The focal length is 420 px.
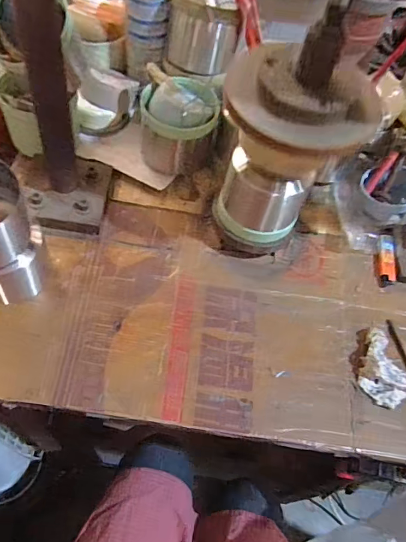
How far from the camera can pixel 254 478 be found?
99.7cm

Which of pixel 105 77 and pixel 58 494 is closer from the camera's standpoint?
pixel 105 77

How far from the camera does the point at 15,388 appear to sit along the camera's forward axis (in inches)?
17.60

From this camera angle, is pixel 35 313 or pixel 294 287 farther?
pixel 294 287

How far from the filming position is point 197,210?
2.072 feet

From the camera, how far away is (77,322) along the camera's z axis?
50.7 cm

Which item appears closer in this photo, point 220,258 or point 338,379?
point 338,379

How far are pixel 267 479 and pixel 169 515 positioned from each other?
1.709 ft

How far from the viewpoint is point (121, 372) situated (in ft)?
1.57

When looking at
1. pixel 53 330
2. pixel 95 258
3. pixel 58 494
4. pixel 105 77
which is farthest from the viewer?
pixel 58 494

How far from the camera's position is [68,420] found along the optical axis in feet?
3.39

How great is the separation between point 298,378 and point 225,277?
163 mm

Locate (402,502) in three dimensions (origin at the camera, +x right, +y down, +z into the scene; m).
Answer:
(0.240, 0.278, 0.484)

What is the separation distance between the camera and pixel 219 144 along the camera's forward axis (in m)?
0.66

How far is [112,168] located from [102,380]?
313mm

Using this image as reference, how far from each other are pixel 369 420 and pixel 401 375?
0.245ft

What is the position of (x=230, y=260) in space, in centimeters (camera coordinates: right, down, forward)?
(3.5, -1.0, 59.0)

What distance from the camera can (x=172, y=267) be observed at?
0.57 m

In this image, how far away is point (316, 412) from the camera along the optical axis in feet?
1.61

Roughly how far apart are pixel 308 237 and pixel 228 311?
175mm

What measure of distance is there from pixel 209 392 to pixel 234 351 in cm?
6.4

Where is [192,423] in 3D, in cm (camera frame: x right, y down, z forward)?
(-1.2, 17.5, 46.0)

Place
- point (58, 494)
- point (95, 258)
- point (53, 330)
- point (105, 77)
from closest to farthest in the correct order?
point (53, 330), point (95, 258), point (105, 77), point (58, 494)
